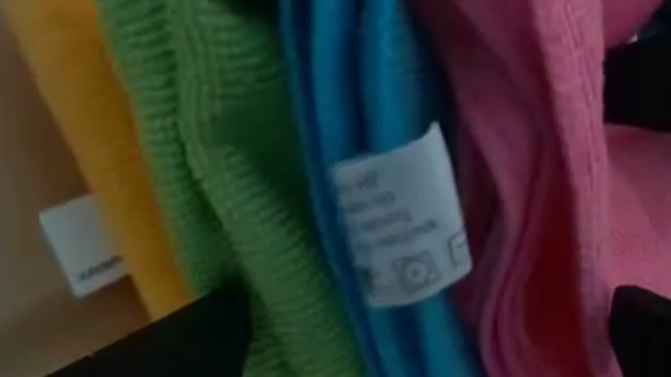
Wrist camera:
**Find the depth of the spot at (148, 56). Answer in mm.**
Around 95 millimeters.

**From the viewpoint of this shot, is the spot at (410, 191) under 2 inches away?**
no

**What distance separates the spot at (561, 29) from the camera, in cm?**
Its depth is about 9.0 centimeters.

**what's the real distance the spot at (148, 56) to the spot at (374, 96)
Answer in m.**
Around 0.037 meters, point to point.

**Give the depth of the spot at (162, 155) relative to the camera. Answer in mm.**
The depth is 99 millimeters.

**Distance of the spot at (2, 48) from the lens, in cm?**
12.5 centimeters from the camera.

